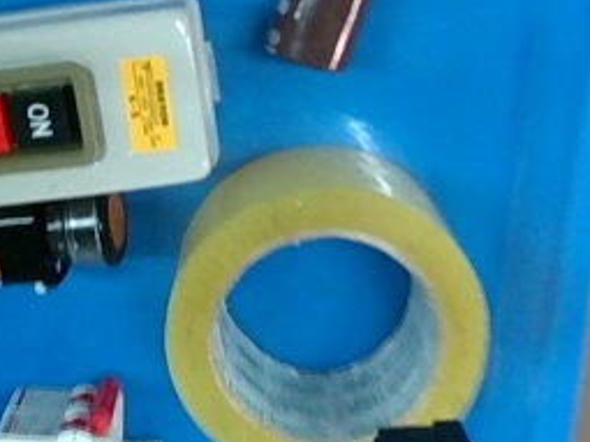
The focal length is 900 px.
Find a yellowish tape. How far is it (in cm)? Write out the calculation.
Location: (299, 424)
Edge pixels: (184, 400), (447, 231)
Apparent span = √((447 - 184)² + (400 - 231)²) = 313 px
Real span ≈ 10.7 cm
Depth = focal length × real span / apparent span = 900 × 10.7 / 313 = 30.8 cm
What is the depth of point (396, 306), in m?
0.354
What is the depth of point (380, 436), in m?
0.147
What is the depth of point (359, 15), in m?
0.301
